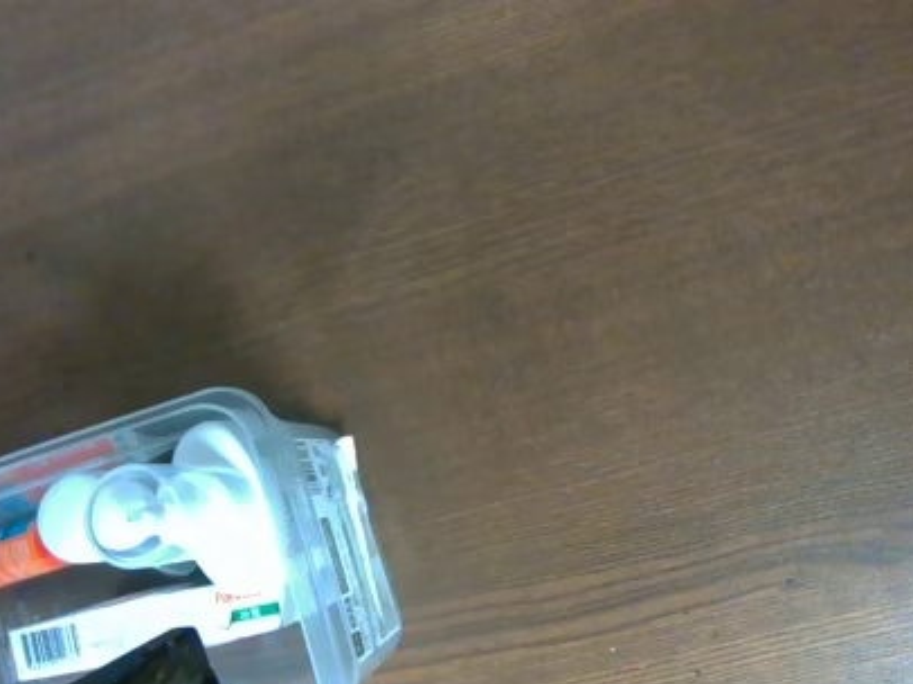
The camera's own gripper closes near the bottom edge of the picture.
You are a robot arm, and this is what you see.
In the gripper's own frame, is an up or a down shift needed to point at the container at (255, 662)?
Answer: down
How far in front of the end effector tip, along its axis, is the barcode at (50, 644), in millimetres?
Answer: 161 millimetres
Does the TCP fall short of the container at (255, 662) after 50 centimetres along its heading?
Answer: no
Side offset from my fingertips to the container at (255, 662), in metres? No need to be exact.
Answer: left by 0.15 metres
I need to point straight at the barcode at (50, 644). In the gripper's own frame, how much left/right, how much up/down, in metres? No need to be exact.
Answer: left by 0.22 metres; down by 0.15 metres
